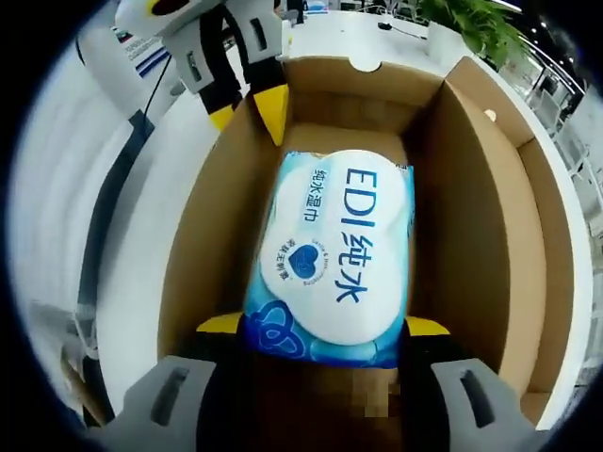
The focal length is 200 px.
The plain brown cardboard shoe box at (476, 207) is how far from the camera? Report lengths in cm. 9.0 centimeters
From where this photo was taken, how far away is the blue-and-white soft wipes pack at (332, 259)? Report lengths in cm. 9.5 centimeters
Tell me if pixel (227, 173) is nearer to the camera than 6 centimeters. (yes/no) No
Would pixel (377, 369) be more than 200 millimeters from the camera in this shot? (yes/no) No
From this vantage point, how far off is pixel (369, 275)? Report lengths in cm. 9.1 centimeters
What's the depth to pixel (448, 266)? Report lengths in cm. 11.3 centimeters
